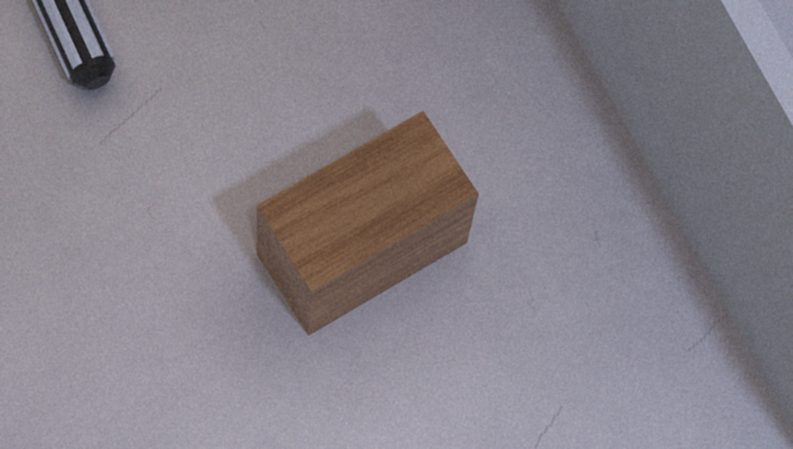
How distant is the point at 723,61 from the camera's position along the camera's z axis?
2.103 ft

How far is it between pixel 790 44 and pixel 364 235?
0.151 metres

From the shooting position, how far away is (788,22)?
751mm

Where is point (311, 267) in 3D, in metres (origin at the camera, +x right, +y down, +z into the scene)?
(-0.022, 0.011, 0.679)

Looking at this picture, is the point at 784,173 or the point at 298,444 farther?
the point at 298,444

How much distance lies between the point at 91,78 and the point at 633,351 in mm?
171

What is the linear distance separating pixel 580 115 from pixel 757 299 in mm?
83

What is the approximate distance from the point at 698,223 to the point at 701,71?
0.069 meters

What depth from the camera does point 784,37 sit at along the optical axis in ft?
2.459

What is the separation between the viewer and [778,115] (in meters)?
0.620

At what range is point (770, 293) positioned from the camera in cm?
68.3

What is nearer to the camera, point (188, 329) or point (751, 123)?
point (751, 123)

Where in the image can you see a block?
(365, 222)

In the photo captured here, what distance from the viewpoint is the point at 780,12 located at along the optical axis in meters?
0.752

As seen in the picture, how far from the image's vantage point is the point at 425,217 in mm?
685

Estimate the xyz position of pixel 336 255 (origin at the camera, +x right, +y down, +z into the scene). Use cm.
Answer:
(-1.6, 0.8, 68.0)

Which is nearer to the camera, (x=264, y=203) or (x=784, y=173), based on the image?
(x=784, y=173)

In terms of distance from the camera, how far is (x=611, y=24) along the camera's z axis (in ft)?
2.343
